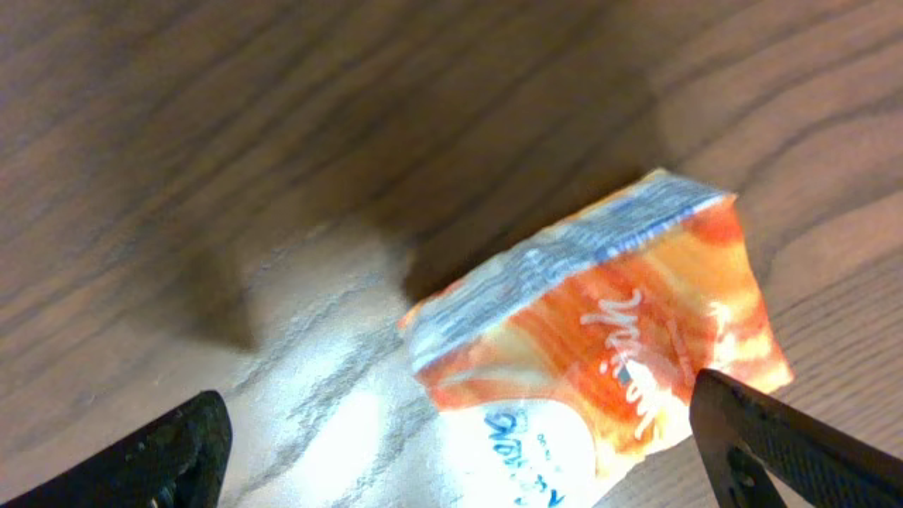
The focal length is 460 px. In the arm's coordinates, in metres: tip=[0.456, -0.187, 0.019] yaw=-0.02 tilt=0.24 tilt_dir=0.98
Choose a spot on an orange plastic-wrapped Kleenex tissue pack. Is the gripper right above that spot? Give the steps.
Orange plastic-wrapped Kleenex tissue pack: at (562, 345)
Going straight down, the gripper lands at: (446, 420)
Gap right in the image ≈ 0.022 m
Gap up in the image ≈ 0.018 m
Image right, in the arm's axes = (cos(yaw), sin(yaw)) = (cos(-0.02), sin(-0.02)) = (1.000, -0.020)
Image up, in the arm's axes = (-sin(yaw), cos(yaw)) = (0.020, 1.000)
Move = gap right · image right + gap up · image up = 0.022 · (1.000, -0.020) + 0.018 · (0.020, 1.000) = (0.022, 0.018) m
Goal = tip + move = (0.456, -0.187) + (0.022, 0.018) = (0.478, -0.169) m
Distance to move = √(0.022² + 0.018²) = 0.028 m
Lined up (within 0.02 m)? 0.028 ≥ 0.02, so no
